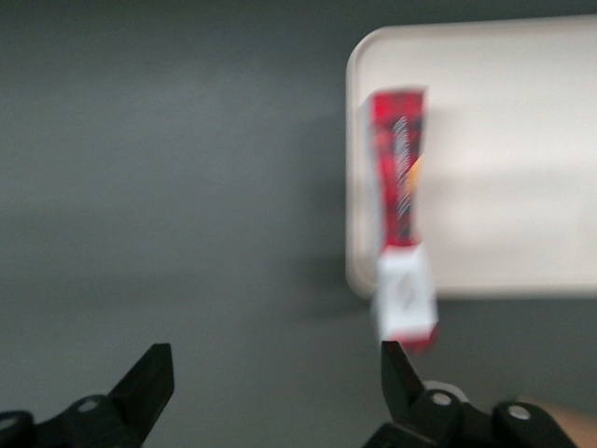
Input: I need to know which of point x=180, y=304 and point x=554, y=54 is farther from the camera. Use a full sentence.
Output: Looking at point x=180, y=304 and point x=554, y=54, the one further back is point x=180, y=304.
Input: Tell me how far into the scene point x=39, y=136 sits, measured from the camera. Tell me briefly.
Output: The picture puts point x=39, y=136 at a depth of 368 millimeters.
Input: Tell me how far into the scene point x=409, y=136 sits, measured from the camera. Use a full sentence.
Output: In this image, the depth of point x=409, y=136 is roughly 308 millimeters.
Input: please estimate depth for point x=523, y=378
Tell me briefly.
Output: The camera is separated from point x=523, y=378 by 414 millimeters.
